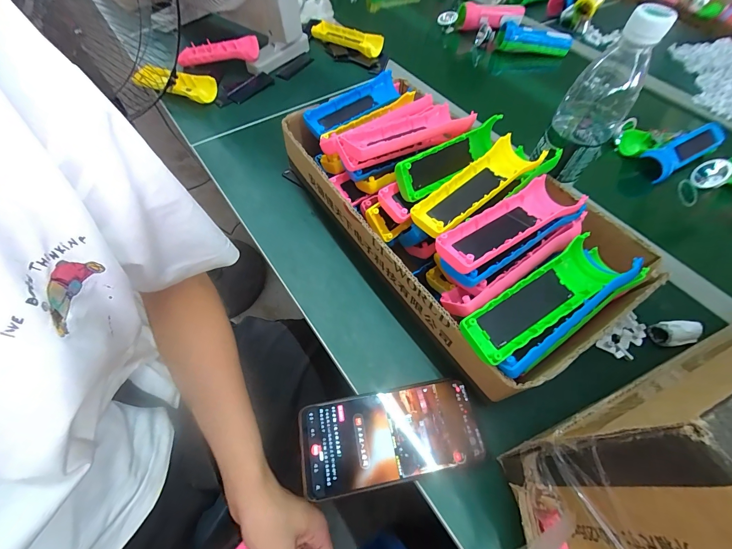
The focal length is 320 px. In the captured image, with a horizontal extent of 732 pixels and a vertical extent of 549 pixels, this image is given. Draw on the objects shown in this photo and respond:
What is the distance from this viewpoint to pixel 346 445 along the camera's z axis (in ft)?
0.929

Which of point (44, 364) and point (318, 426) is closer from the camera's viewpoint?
point (44, 364)

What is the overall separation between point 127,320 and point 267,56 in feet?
1.986

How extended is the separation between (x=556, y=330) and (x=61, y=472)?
1.249ft

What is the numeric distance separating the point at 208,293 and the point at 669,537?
0.413 m

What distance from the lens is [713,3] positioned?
1.174 metres

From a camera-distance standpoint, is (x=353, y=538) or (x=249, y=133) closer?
(x=249, y=133)

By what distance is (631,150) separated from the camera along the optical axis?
55.0cm

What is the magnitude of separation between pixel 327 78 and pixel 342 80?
0.108 ft

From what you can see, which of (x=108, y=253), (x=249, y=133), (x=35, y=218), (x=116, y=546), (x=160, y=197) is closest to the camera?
(x=35, y=218)

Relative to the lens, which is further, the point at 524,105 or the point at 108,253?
the point at 524,105

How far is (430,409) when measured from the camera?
301 mm

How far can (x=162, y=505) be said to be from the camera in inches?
12.39

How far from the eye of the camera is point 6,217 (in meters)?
0.163

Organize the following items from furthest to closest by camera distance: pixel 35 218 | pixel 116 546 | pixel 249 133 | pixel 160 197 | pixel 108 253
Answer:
pixel 249 133
pixel 116 546
pixel 160 197
pixel 108 253
pixel 35 218

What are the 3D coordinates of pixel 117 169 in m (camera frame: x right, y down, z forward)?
(-0.169, -0.071, 0.214)

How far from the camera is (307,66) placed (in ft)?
2.181

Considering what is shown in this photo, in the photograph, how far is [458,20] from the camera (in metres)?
0.815

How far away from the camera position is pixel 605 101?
34.6 cm

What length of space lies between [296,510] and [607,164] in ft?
2.358

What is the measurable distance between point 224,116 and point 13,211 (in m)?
0.465

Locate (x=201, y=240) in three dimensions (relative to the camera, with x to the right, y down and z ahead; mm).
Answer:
(-163, -34, 312)

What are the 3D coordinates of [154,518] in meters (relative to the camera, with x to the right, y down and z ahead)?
(-0.206, 0.238, 0.308)
